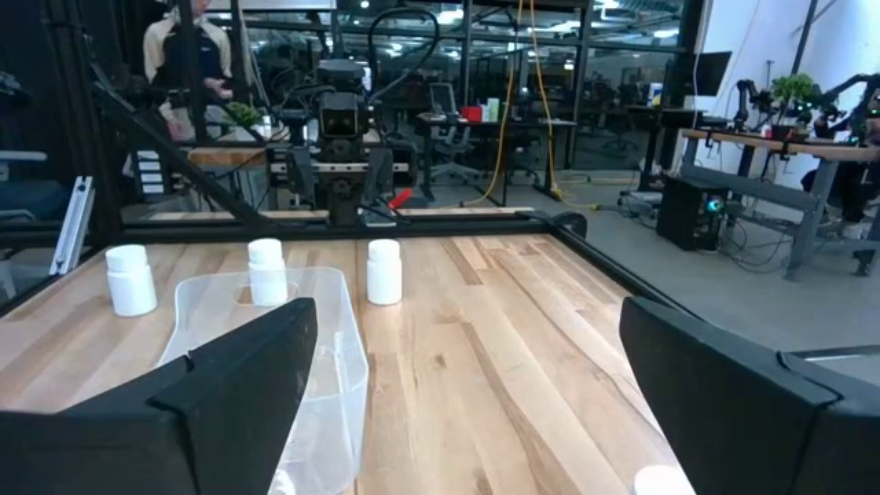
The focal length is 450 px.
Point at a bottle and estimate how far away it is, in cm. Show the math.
Position in the image: (129, 274)
Edges: (123, 246), (137, 315)
Span in pixels = sqrt((137 - 123)**2 + (315 - 246)**2) = 70 px
Real span ~ 7.5 cm
Depth = focal length * real span / span in pixels = 450 * 7.5 / 70 = 48.2 cm
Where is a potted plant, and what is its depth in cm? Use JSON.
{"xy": [795, 90], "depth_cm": 235.9}
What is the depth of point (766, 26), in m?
3.35
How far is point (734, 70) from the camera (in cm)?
351.7
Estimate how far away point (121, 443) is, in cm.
4.8
